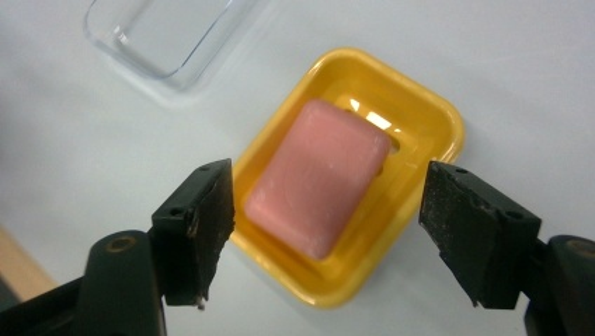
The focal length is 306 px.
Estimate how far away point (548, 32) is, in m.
0.192
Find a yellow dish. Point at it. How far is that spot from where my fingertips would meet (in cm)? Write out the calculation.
Where the fingertips would meet: at (321, 185), depth ≈ 11.2 cm
Yellow dish: at (427, 133), depth ≈ 17.6 cm
Ahead = object depth − fingertip depth = 17.6 − 11.2 = 6.4 cm
Right of the fingertips ≈ 6.6 cm
Down from the fingertips ≈ -2.6 cm
Distance = √(ahead² + right² + down²) = √(6.4² + 6.6² + (-2.6)²) = 9.6 cm
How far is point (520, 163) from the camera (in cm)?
18.1
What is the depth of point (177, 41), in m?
0.237
